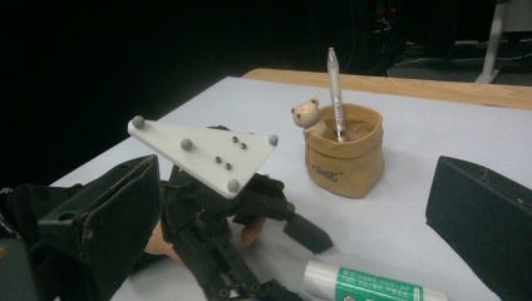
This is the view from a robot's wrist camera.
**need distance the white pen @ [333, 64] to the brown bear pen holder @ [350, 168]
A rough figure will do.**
0.11m

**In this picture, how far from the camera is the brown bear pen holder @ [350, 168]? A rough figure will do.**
0.26m

